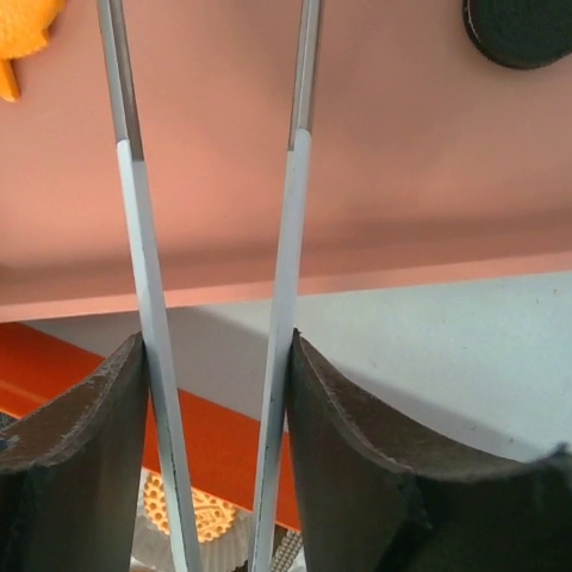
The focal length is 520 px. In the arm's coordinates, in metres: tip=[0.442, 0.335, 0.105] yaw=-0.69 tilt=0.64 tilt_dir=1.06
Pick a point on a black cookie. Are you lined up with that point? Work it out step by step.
Black cookie: pixel (540, 26)
Spot straight below the gripper: (237, 293)
Gap right in the picture ≈ 0.101 m
Gap up in the picture ≈ 0.095 m
Picture right, in the arm's axes = (cos(yaw), sin(yaw)) = (cos(-0.69), sin(-0.69)) = (0.771, -0.637)
Picture up, in the arm's axes = (-sin(yaw), cos(yaw)) = (0.637, 0.771)
Move = gap right * picture right + gap up * picture up = 0.101 * (0.771, -0.637) + 0.095 * (0.637, 0.771) = (0.138, 0.009) m
New position = tip + move = (0.442, 0.335) + (0.138, 0.009) = (0.580, 0.344) m
Length of the move = sqrt(0.138^2 + 0.009^2) = 0.138 m
Lined up (within 0.02 m)? 0.138 >= 0.02, so no
